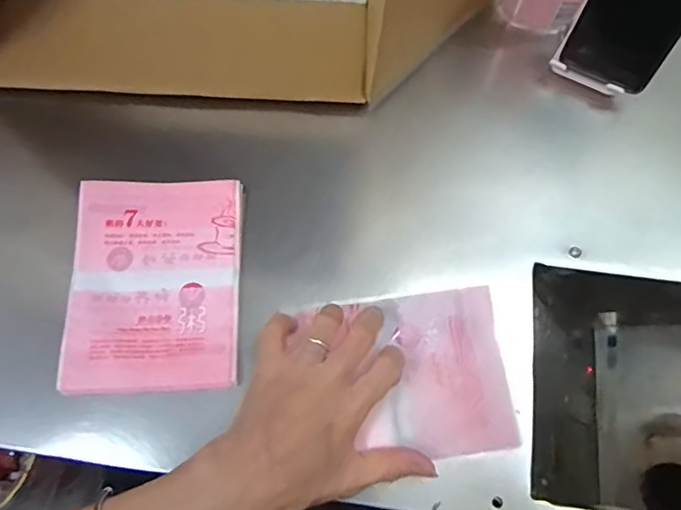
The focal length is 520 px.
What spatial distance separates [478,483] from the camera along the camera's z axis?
14.05 inches

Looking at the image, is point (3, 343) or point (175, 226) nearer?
point (175, 226)

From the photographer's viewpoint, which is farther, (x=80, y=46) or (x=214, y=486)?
(x=80, y=46)

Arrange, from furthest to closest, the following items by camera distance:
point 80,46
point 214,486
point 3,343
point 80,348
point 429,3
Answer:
point 3,343 → point 80,46 → point 429,3 → point 80,348 → point 214,486

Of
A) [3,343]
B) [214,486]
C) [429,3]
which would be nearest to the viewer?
[214,486]

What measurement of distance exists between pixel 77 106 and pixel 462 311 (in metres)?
0.424

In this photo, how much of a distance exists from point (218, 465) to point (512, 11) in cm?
45.6

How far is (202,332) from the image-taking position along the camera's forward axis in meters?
0.388

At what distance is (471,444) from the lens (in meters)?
0.364

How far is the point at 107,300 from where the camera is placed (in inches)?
15.49

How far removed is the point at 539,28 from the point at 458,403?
0.351 metres

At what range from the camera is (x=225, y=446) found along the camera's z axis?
1.062ft

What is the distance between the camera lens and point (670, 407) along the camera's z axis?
1.606ft

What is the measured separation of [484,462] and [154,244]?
11.54 inches

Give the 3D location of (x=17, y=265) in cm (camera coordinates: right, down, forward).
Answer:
(-55.1, 1.7, 89.0)

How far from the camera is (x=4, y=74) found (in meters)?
0.462

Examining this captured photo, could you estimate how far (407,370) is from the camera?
0.389m

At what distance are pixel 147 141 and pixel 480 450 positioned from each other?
1.696 ft

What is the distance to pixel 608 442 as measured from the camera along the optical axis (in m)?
0.515

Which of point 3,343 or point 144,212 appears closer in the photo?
point 144,212

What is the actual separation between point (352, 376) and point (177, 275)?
0.161 m

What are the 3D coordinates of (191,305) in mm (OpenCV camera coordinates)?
(-112, 38, 394)

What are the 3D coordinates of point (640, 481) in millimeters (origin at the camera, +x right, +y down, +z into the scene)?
(278, 210, 485)
